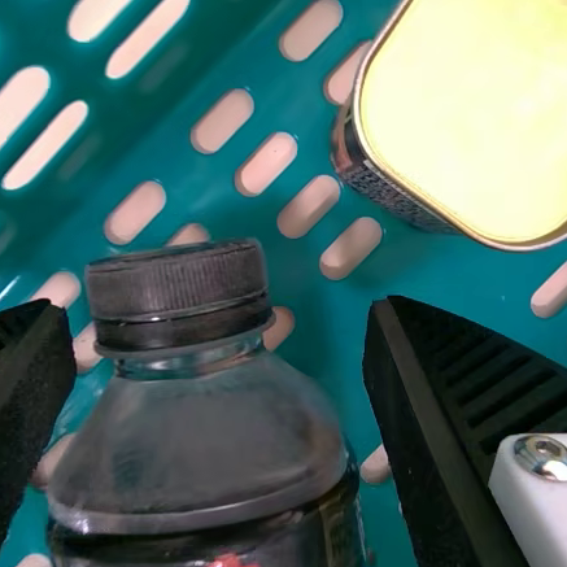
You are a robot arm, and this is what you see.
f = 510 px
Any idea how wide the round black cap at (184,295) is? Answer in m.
approximately 0.019 m

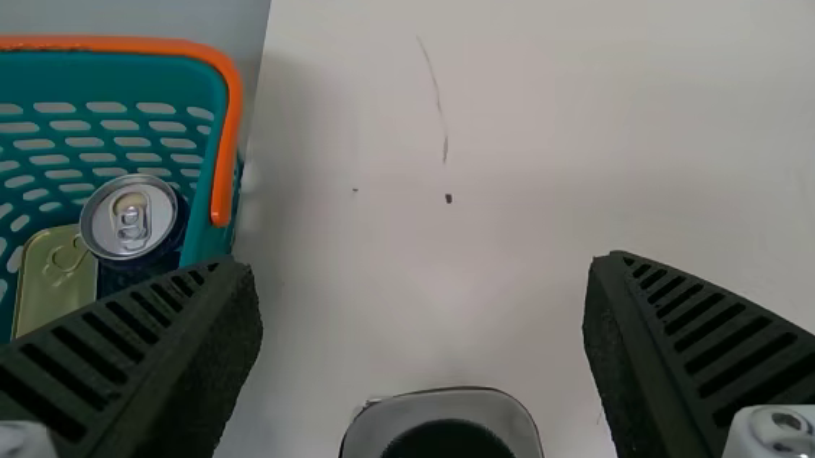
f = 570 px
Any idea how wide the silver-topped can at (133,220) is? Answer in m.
approximately 0.057 m

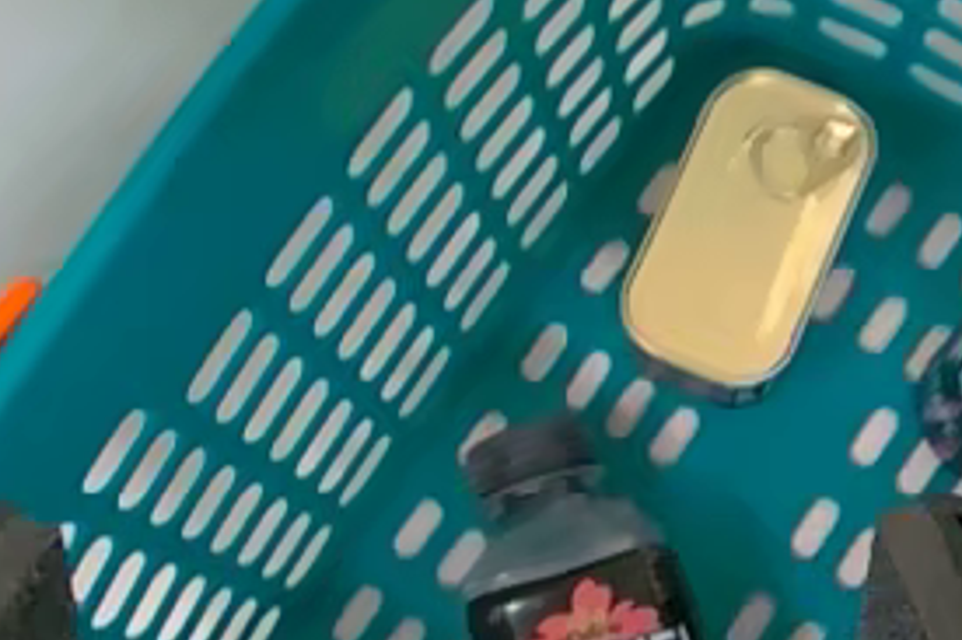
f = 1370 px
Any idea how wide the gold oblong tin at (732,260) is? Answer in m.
approximately 0.054 m

